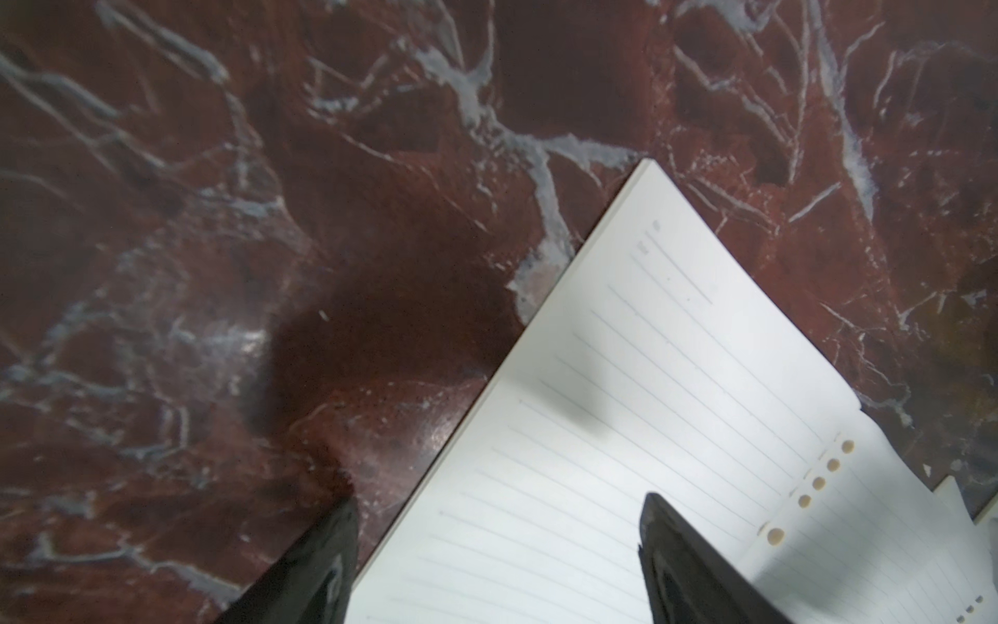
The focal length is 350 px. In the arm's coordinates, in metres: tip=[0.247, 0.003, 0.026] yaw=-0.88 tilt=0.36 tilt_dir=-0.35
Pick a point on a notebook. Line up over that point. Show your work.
Notebook: at (660, 384)
Where the gripper would land: (486, 477)
Offset right in the image ≈ 0.058 m
Offset up in the image ≈ 0.021 m
Image right, in the arm's axes = (cos(yaw), sin(yaw)) = (cos(-0.88), sin(-0.88)) = (0.637, -0.771)
Image up, in the arm's axes = (-sin(yaw), cos(yaw)) = (0.771, 0.637)
Move = offset right × image right + offset up × image up = 0.058 × (0.637, -0.771) + 0.021 × (0.771, 0.637) = (0.053, -0.031) m
Goal = tip + move = (0.247, 0.003) + (0.053, -0.031) = (0.300, -0.028) m
Distance to move = √(0.053² + (-0.031)²) = 0.061 m
Lined up already (within 0.02 m)? 0.061 ≥ 0.02, so no
